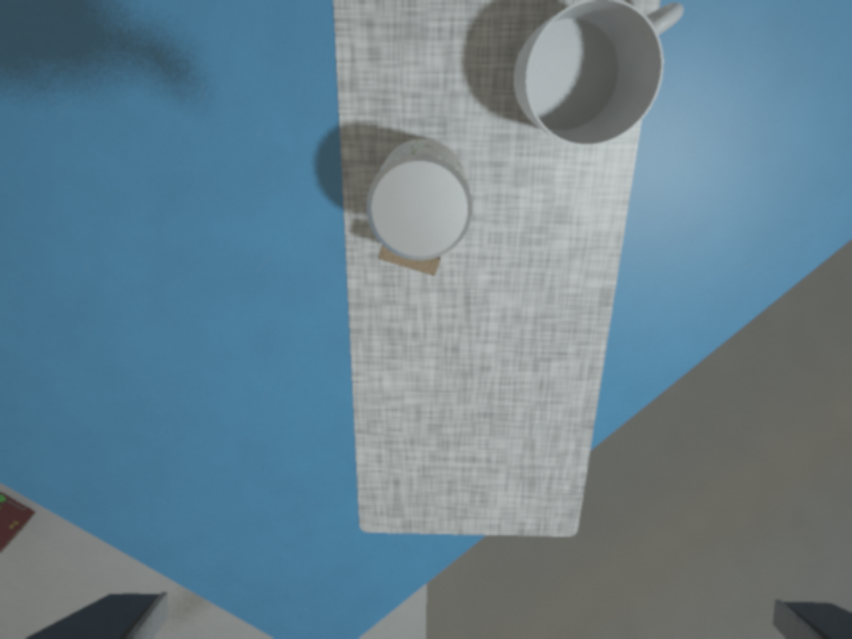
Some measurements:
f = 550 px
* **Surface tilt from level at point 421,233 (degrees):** 0
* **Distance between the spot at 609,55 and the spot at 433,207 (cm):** 20.1
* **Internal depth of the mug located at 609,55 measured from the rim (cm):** 8.5
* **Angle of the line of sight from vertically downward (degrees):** 24
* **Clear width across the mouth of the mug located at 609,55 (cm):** 8.7
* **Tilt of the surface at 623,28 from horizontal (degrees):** 88
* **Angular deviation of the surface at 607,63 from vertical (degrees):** 90
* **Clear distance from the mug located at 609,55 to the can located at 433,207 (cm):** 6.1
